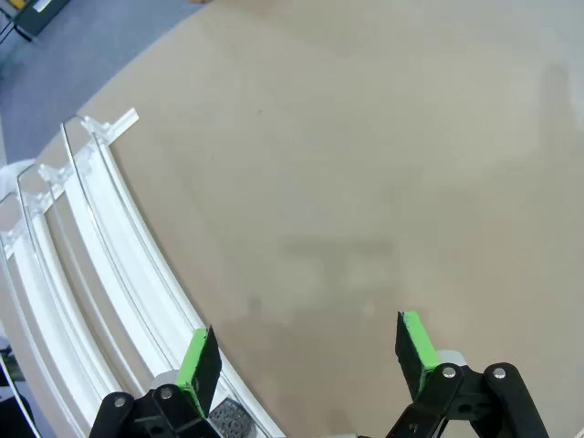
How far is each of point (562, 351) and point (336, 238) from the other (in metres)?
0.226

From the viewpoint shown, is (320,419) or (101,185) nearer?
(320,419)

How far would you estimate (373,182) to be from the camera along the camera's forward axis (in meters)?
0.246

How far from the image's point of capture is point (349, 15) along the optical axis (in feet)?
0.874

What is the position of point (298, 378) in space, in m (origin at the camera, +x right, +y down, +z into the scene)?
(0.000, 0.108, 0.235)

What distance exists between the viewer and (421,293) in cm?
23.2

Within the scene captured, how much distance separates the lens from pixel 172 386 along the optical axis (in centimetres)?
9.4

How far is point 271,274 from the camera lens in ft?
0.811

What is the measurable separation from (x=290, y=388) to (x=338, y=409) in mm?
40

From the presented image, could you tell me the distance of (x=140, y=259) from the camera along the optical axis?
0.258 metres

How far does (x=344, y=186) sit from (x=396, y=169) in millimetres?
43

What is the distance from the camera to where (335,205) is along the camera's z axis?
9.73 inches

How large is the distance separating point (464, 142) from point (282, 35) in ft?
0.630

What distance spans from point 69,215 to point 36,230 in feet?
0.190

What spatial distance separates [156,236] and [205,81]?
14.9 cm

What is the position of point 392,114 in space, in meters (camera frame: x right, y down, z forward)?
(0.077, -0.099, 0.250)

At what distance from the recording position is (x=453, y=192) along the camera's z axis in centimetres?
23.7

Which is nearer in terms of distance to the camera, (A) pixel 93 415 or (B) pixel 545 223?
(B) pixel 545 223

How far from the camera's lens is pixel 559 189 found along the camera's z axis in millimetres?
224

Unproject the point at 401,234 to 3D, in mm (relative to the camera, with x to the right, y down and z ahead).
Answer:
(76, -1, 239)
